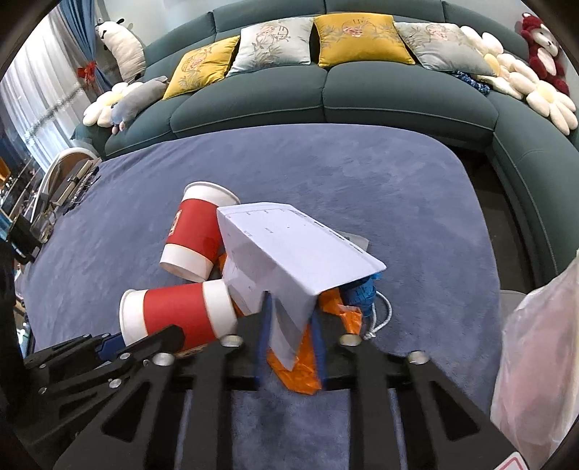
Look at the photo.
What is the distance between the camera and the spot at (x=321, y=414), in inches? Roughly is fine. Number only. 5
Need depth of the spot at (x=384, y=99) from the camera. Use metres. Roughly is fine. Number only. 0.59
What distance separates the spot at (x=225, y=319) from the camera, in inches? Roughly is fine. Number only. 6
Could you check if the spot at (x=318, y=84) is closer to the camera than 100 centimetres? yes
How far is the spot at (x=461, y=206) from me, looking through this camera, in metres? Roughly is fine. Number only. 0.21
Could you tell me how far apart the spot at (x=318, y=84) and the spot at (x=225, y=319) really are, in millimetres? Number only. 828
